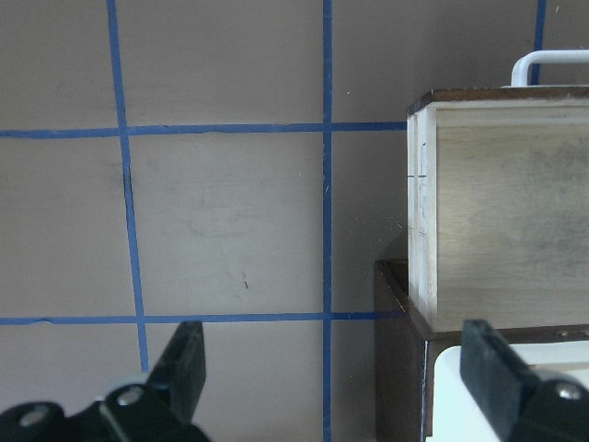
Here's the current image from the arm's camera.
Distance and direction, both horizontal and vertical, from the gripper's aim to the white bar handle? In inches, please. Right by 8.2 in, up by 5.2 in
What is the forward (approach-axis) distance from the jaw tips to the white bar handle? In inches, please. 9.2 in
